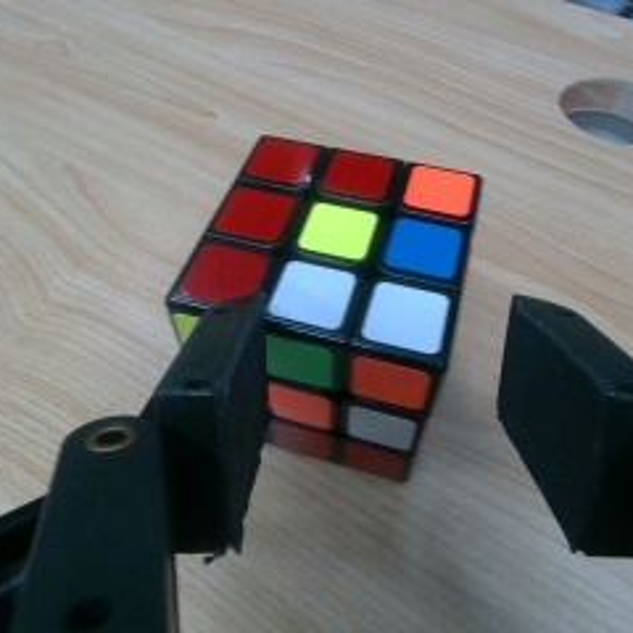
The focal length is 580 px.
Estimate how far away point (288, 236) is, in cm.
10.3
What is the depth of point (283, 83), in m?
0.258
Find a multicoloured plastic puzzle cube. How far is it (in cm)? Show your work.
Pixel: (338, 230)
Opposite edges: (189, 265), (453, 331)
Apparent size = √((453 − 189)² + (331 − 265)²) = 272 px
Actual size ≈ 4.7 cm
Distance = focal length × actual size / apparent size = 580 × 4.7 / 272 = 10.0 cm
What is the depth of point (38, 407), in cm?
15.9
